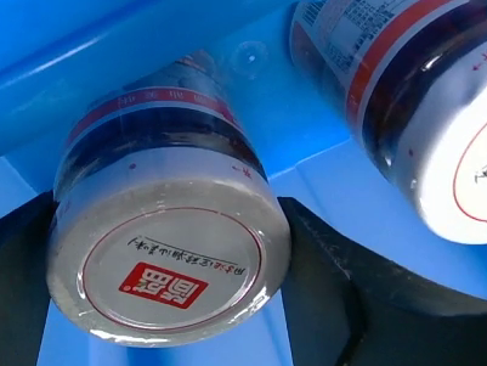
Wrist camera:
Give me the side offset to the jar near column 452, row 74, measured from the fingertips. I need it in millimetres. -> For the fingers to line up with the jar near column 452, row 74, the hand should shift 67 mm to the right.
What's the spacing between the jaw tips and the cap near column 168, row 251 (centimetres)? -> Measured from the fingertips, the cap near column 168, row 251 is 3.9 cm away.
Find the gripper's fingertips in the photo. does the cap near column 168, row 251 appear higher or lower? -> The cap near column 168, row 251 is lower in the photo.
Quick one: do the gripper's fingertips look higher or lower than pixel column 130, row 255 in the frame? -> In the frame, the gripper's fingertips appear higher than pixel column 130, row 255.
